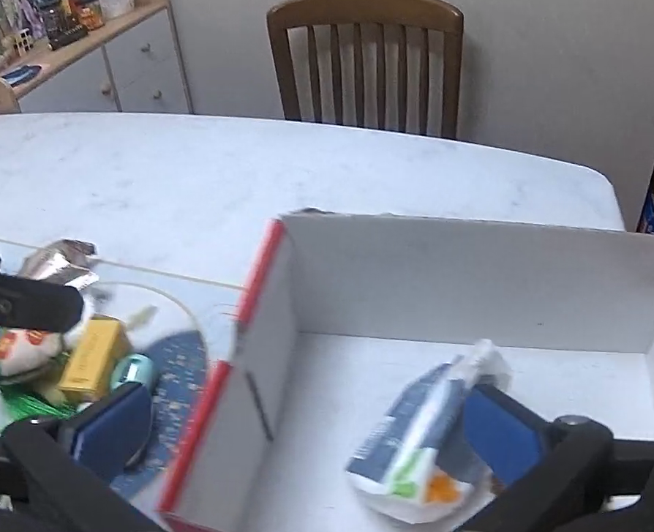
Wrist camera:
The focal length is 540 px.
1. Does the spot at pixel 254,336 or the spot at pixel 107,276 sit farther from the camera?
the spot at pixel 107,276
2. camera to the spot at pixel 640,205 distance pls
1.308 metres
3. Find the distance between the spot at pixel 331,338 and the camera.
0.413 metres
4. I need to know which is nearer the camera, the spot at pixel 632,80 or the spot at pixel 136,170.
the spot at pixel 136,170
5. distance camera the spot at pixel 426,86
1.208 metres
6. For the log: distance between the spot at pixel 331,338 and the spot at pixel 254,336?
0.118 metres
7. If you measured straight from the spot at pixel 426,86 to the spot at pixel 107,276 with a ruler, what would you get?
0.939 metres
8. What's the straight distance from the spot at pixel 632,80 over to the spot at pixel 640,205?
0.365 metres
